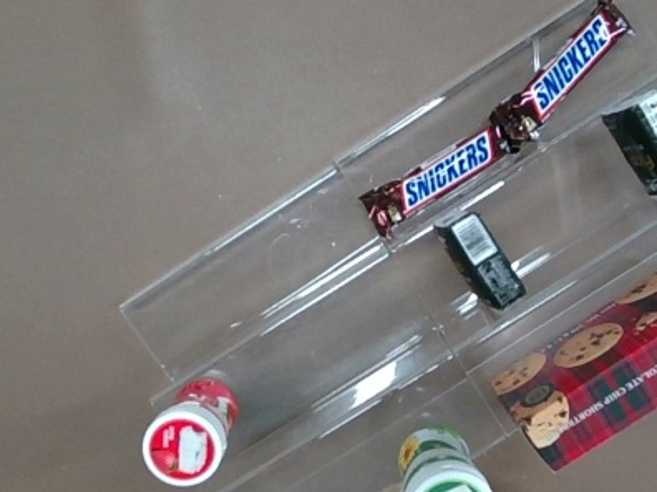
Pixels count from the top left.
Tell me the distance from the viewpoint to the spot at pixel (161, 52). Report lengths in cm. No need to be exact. 59 cm
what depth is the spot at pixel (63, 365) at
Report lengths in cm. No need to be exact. 61 cm
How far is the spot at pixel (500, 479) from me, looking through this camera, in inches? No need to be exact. 23 in
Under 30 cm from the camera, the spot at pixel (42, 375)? no
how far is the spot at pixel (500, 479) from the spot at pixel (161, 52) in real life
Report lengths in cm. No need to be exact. 49 cm
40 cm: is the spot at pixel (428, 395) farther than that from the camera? yes
